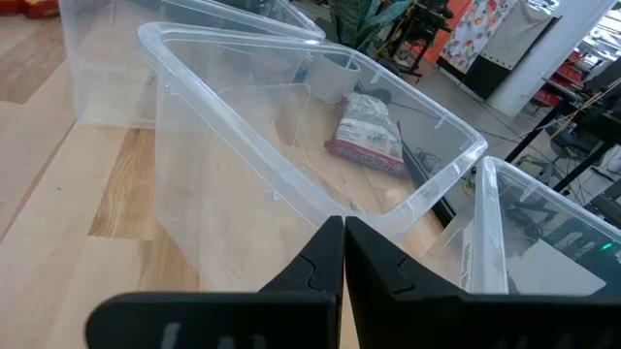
Relative to the camera, point (361,175) sits at a depth of 44.7 centimeters.
Between point (370,84) and point (61,157), the nearer to the camera turns out to be point (61,157).
Between point (61,157) and point (361,175), the distance is 33.6 centimeters.
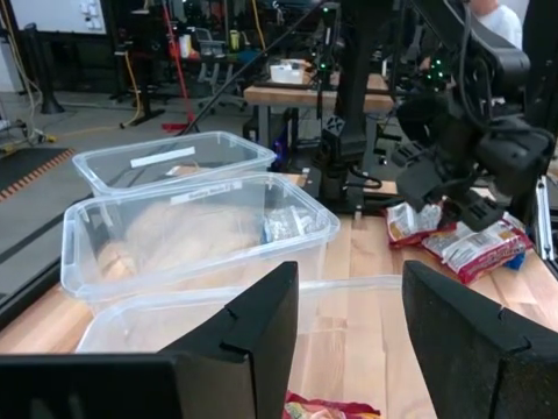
Relative to the camera, point (359,314) sits at a depth of 50.8 centimeters.
Between point (119,335) and point (163,249), the nearer to the camera turns out to be point (119,335).
Between point (359,314) and point (205,219), the distance is 26.0 centimeters.
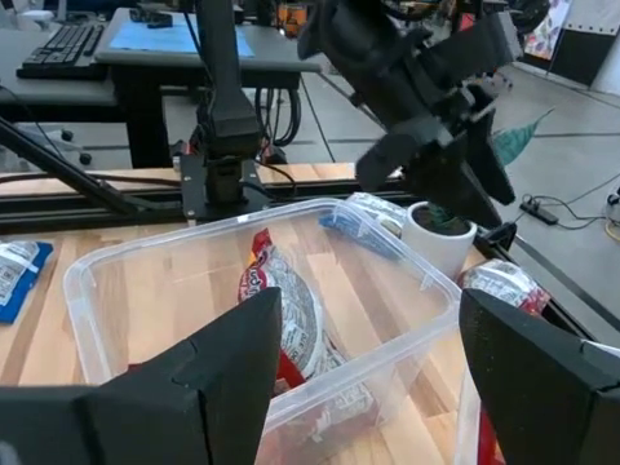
Relative to the camera, point (393,62) sits at a depth of 29.0 centimeters.
Between point (235,195) and point (44,247), the nearer to the camera turns out to be point (44,247).
Between point (119,336) and point (454,35), the distance is 41.7 centimeters.
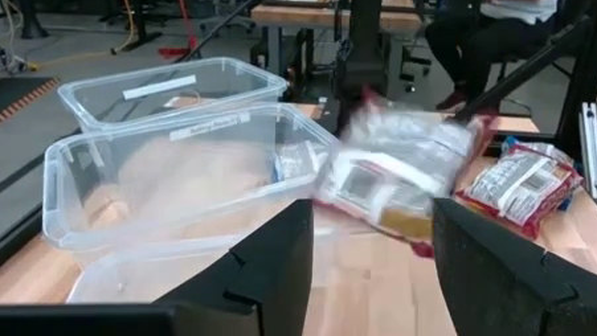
Relative to the camera, point (556,236) sits at a depth of 53.8 centimeters.
Between point (555,163) and point (397,316), the nearer to the camera turns out to be point (397,316).
Between point (555,163) and point (397,316), the distance is 33.4 centimeters.
